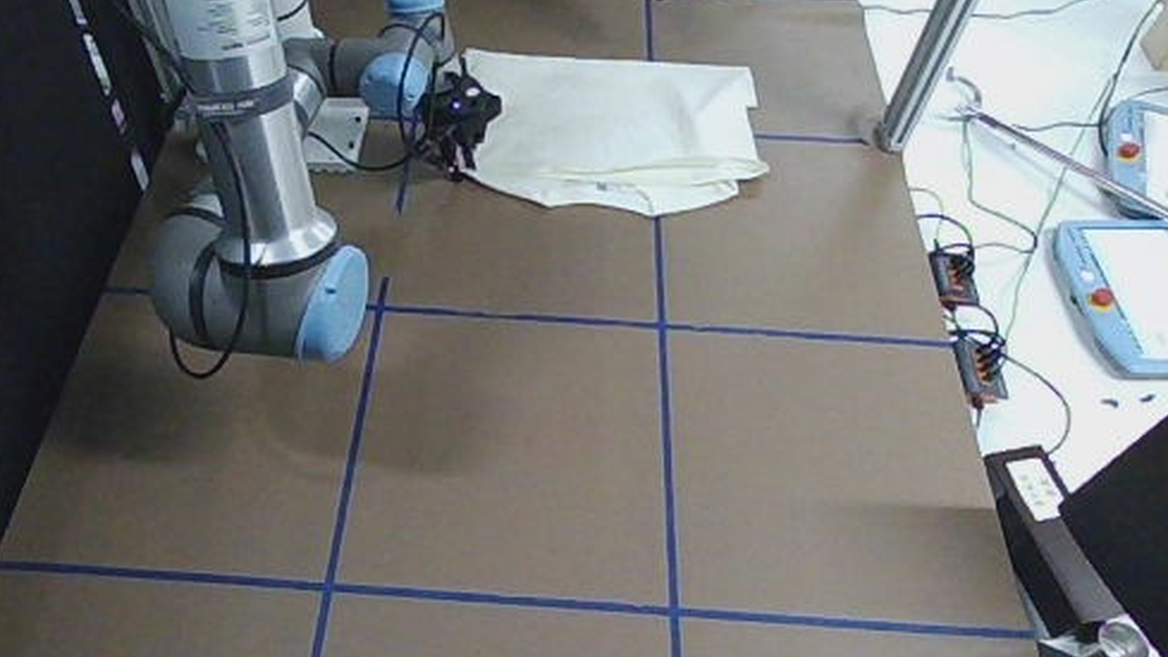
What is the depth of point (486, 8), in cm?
166.2
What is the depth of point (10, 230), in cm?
109.9
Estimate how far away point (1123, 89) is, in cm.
168.6
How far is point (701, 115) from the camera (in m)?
1.449
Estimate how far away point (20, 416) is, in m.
1.162
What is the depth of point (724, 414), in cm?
115.6
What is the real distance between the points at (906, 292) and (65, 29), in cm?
122.3
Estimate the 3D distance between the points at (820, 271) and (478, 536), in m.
0.645
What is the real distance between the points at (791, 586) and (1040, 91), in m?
1.227
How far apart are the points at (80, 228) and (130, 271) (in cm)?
9.5
